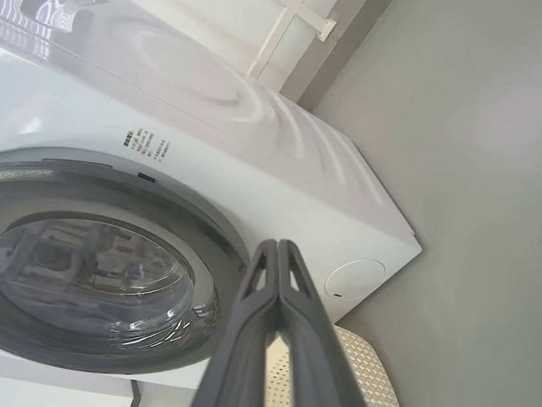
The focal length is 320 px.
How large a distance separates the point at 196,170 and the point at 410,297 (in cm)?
39.1

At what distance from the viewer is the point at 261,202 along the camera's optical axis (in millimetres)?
399

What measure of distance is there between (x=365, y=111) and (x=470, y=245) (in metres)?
0.463

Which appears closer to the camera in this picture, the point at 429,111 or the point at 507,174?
the point at 507,174

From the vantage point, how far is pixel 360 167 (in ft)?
2.049

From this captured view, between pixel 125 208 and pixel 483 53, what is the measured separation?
646 mm

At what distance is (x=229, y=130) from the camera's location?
396 millimetres

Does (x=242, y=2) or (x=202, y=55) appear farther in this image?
(x=242, y=2)

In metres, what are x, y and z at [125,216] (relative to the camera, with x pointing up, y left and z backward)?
(-0.015, 0.164, -0.355)

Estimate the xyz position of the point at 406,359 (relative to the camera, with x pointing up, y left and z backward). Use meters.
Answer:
(-0.235, -0.204, -0.477)

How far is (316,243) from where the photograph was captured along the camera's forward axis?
455 mm

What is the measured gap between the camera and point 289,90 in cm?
107.9

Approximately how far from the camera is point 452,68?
23.93 inches

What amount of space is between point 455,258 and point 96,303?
0.562 meters

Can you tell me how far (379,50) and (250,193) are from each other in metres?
0.704

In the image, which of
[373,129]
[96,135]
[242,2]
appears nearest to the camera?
[96,135]

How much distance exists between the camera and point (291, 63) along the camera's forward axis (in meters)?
1.075

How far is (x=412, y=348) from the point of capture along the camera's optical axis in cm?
47.5

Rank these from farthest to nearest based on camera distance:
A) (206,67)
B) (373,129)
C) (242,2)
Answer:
(242,2)
(373,129)
(206,67)

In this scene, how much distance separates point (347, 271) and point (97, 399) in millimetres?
1500

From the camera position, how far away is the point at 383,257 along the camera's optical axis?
1.612 ft

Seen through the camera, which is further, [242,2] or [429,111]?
[242,2]

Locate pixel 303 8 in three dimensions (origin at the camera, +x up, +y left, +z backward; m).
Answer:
(0.595, -0.100, -0.940)
